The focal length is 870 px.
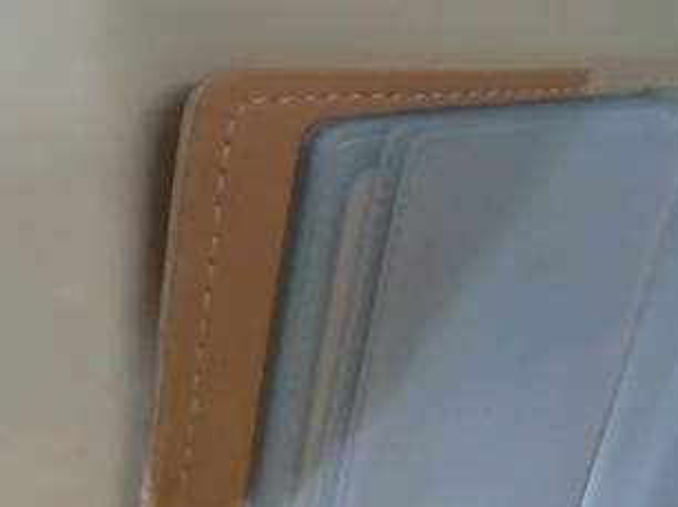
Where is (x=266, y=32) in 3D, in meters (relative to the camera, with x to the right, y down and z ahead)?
(-0.007, -0.021, 0.083)

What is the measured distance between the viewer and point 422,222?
0.306 ft

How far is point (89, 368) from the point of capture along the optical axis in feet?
0.272

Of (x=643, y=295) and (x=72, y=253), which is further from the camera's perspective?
(x=643, y=295)

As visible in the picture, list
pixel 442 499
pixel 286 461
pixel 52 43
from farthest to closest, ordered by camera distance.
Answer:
pixel 442 499 > pixel 286 461 > pixel 52 43

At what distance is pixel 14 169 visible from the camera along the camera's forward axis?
0.230 feet

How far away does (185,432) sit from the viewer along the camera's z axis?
0.280 ft

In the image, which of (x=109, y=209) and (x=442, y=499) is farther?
(x=442, y=499)

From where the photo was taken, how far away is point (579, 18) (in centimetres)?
11.4

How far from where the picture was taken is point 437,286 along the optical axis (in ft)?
0.325

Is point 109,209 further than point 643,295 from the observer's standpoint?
No

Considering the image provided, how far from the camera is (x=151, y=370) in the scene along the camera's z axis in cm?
8.8

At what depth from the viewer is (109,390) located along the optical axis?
8.5cm

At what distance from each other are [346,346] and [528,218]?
1.11 inches

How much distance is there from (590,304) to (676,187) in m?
0.021

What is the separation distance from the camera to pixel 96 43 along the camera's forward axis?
0.234 ft

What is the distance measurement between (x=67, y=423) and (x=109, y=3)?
4.1 cm

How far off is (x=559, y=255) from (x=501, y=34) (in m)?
0.028

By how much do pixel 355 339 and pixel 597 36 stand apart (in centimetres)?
5.4

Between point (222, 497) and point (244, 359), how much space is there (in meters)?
0.016

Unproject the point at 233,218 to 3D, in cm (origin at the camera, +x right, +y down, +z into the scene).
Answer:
(-1.0, -0.3, 8.0)

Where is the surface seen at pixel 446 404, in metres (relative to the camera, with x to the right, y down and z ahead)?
(0.013, 0.018, 0.109)

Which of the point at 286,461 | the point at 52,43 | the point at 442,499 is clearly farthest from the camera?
the point at 442,499
